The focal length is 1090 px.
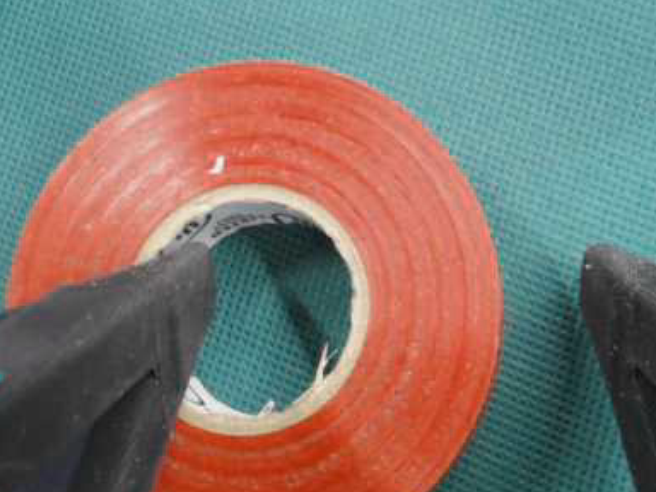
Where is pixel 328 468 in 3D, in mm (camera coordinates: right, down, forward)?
(0, 31, 153)

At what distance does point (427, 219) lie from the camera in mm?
155

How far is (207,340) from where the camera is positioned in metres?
0.18

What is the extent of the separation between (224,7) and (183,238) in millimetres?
45

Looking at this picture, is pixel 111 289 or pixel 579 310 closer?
pixel 111 289

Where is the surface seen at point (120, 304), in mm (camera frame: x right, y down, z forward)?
(-25, 7, 131)

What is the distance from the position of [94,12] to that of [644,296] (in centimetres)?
10.8

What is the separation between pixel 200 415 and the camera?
158mm

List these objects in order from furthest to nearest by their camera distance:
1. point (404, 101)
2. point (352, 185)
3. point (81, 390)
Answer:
point (404, 101) > point (352, 185) > point (81, 390)

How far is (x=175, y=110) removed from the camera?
6.44 inches

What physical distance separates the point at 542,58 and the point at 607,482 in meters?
0.07

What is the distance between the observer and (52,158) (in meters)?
0.19

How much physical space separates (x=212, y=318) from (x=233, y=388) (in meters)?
0.01

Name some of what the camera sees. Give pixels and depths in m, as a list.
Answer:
- red tape roll (410, 342): 0.153 m

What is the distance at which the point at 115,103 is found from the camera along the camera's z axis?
0.613ft

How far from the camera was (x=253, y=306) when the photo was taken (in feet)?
0.58

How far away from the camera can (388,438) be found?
0.498ft

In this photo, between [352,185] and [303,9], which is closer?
[352,185]
